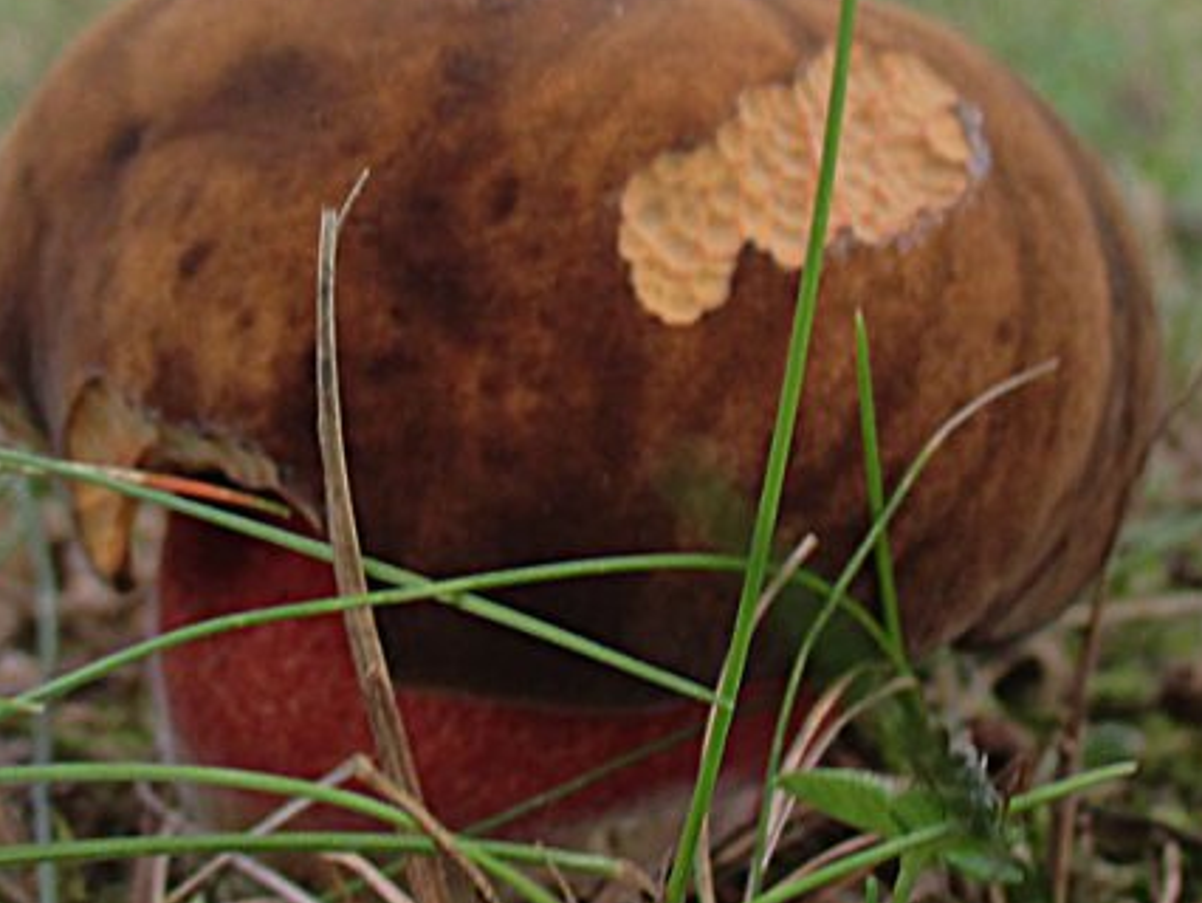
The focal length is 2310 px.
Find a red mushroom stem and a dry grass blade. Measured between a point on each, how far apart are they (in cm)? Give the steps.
Red mushroom stem: at (450, 732), depth ≈ 17.5 cm
Dry grass blade: at (385, 715), depth ≈ 13.8 cm
Offset in the image plane ≈ 0.9 cm
Depth offset = 17.5 - 13.8 = 3.7 cm
Distance = sqrt(offset in the image plane^2 + depth offset^2) = sqrt(0.9^2 + 3.7^2) = 3.8 cm
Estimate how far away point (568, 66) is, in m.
0.159
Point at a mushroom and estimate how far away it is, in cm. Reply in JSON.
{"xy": [548, 328], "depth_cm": 15.2}
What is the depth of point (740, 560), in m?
0.148
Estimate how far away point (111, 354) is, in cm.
16.1
